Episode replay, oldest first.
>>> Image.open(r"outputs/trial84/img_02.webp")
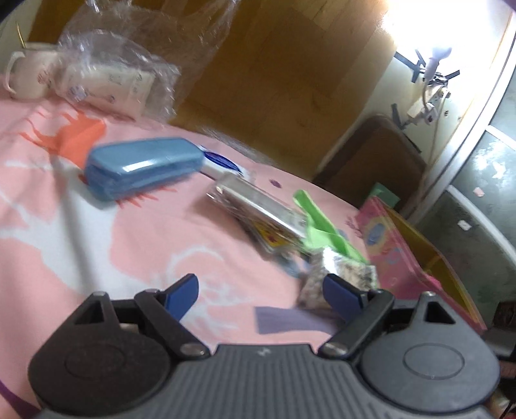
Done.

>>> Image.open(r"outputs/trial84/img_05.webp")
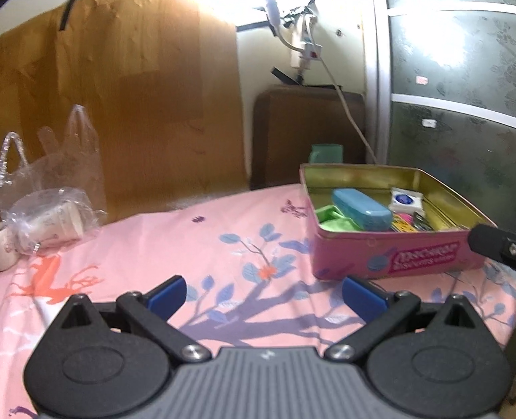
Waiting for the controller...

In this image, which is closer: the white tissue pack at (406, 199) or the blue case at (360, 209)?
the blue case
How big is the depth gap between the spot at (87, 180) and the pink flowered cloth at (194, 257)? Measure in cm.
9.6 centimeters
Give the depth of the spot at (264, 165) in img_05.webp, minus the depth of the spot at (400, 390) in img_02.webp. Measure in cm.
57.3 centimeters
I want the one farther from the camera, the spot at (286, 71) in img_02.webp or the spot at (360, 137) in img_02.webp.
the spot at (360, 137) in img_02.webp
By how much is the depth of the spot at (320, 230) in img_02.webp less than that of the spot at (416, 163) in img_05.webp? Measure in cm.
26.9 centimeters
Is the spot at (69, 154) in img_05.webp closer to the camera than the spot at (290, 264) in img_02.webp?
no
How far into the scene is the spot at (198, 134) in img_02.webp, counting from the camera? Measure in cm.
38.7 centimeters
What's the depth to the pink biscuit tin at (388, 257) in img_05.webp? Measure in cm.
27.0 centimeters
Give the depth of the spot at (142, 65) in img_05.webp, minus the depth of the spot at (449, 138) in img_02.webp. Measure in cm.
-19.9 centimeters
